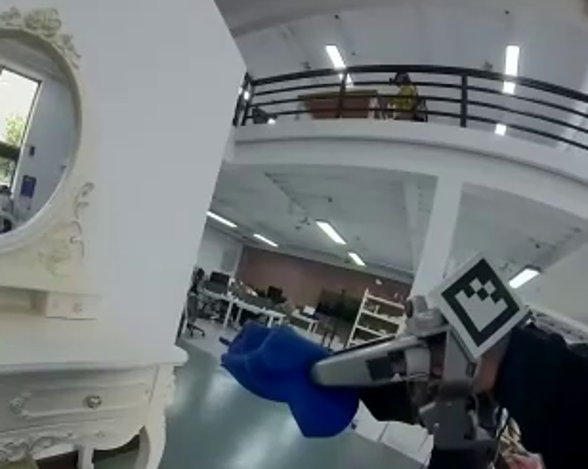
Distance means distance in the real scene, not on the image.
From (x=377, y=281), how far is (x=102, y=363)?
253.03 inches

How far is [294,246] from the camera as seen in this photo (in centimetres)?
622.1

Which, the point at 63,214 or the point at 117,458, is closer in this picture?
the point at 63,214

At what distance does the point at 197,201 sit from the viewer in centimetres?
123.8

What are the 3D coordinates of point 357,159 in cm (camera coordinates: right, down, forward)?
(63.7, -74.6, 309.5)

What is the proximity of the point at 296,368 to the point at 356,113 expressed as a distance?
358.0 cm

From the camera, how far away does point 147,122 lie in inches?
37.12

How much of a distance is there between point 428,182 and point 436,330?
301.4 cm

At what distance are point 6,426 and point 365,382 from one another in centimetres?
58.7

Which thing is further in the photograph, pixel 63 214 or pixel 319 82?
pixel 319 82

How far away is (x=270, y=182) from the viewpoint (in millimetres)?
4313

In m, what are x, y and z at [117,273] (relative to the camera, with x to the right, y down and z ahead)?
(-0.597, 0.107, 0.864)

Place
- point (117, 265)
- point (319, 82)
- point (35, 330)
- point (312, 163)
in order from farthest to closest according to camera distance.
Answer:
point (319, 82) → point (312, 163) → point (117, 265) → point (35, 330)

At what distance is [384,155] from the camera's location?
2994 mm

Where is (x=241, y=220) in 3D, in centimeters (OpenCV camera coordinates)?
(-95.3, -28.6, 549.7)

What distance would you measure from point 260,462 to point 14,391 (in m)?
1.747

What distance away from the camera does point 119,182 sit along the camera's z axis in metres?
0.853

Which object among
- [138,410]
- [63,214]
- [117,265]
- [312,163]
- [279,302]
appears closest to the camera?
[138,410]

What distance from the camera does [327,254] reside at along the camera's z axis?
6420 millimetres

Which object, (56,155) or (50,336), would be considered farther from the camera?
(56,155)

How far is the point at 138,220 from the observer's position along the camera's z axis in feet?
3.082

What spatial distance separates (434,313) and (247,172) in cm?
398.2

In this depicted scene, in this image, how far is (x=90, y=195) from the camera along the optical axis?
29.68 inches
